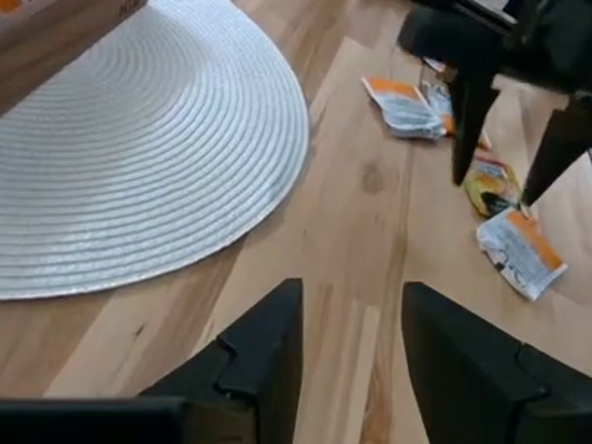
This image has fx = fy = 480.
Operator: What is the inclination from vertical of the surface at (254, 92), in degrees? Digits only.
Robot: 89
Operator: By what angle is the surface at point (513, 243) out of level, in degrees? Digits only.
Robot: 2
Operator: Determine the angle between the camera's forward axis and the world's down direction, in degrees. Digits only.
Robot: 46
